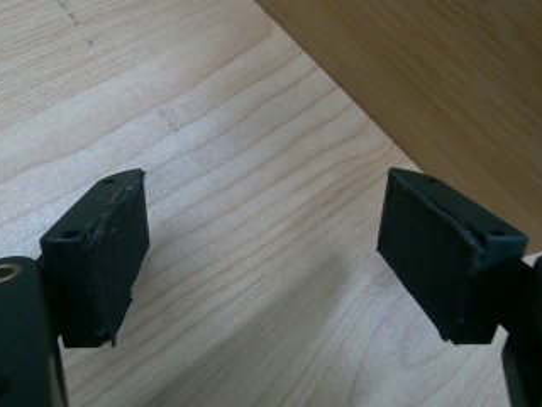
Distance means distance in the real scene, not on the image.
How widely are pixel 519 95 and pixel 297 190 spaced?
63mm

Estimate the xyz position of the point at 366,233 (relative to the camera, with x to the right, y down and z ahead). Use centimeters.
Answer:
(3.1, 1.0, 12.1)

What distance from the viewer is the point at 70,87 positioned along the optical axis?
0.119m

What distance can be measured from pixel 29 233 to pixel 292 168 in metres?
0.083

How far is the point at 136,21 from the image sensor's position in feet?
0.442

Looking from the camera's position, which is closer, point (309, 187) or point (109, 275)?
point (109, 275)

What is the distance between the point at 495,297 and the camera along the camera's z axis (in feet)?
0.219

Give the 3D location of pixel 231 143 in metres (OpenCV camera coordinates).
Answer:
(-0.014, -0.020, 0.123)

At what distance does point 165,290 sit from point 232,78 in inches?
3.09

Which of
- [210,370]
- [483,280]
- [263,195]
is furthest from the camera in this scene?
[263,195]

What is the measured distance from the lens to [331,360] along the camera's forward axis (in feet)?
0.343

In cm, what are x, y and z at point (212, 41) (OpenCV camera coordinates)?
(-2.2, -6.2, 13.8)

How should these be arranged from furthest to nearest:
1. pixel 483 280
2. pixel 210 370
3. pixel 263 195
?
pixel 263 195
pixel 210 370
pixel 483 280

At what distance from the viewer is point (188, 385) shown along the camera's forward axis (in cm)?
9.5

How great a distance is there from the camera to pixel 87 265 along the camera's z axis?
0.215 feet

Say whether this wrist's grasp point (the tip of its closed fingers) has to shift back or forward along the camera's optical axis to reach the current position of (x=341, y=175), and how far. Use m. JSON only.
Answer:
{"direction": "forward", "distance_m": 0.020}

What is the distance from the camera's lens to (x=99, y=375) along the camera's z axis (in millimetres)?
91

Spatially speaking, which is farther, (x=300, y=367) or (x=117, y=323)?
(x=300, y=367)

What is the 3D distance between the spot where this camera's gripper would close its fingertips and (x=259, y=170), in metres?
0.016

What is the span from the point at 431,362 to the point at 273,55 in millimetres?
117

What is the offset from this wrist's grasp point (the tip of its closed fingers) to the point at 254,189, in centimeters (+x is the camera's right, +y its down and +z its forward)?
(-0.1, 0.0, 1.1)

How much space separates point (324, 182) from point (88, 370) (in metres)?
0.089

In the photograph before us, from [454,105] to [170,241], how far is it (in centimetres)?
9.2

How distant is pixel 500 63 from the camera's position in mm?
95

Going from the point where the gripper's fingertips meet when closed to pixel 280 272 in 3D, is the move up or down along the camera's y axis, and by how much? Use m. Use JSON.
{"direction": "down", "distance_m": 0.025}

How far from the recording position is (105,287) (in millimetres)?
71
